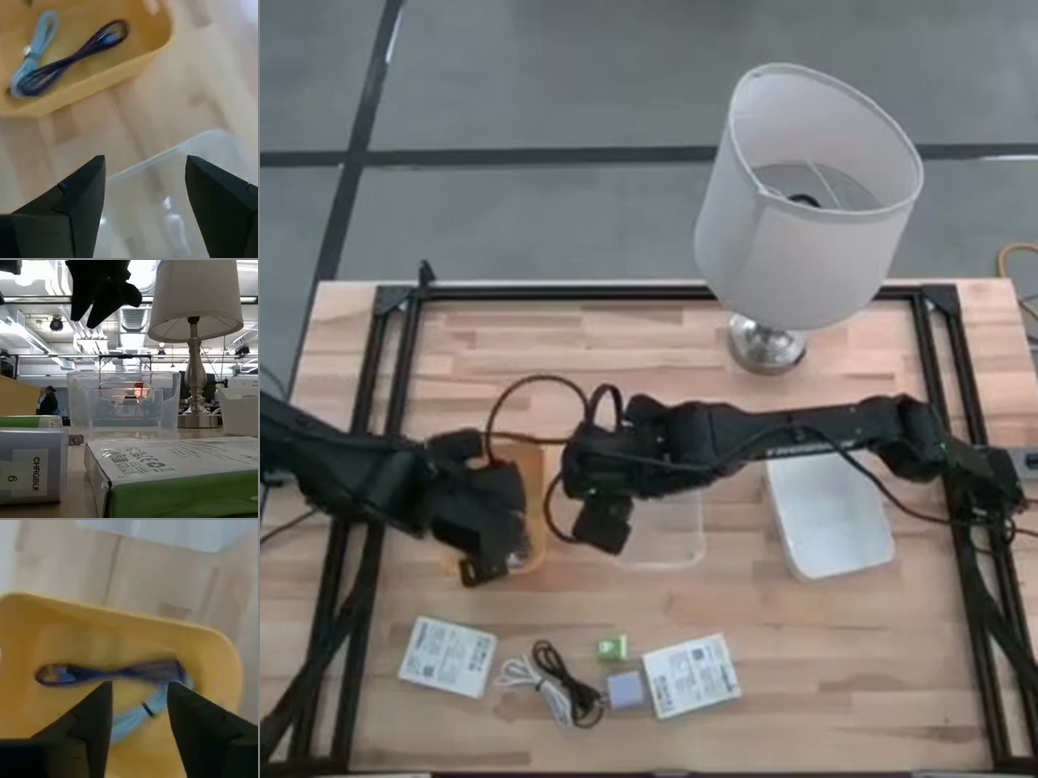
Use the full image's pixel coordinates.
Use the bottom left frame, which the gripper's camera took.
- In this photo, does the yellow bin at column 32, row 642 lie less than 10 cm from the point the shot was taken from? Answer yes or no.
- no
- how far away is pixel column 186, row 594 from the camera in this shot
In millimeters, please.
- Close to 247 mm.
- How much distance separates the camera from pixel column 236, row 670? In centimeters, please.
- Roughly 18.1 cm.
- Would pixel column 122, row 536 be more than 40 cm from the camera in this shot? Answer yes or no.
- no
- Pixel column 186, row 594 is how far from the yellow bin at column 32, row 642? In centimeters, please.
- About 16.9 cm.
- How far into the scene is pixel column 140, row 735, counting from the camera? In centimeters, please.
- Pixel column 140, row 735 sits about 24.9 cm away.
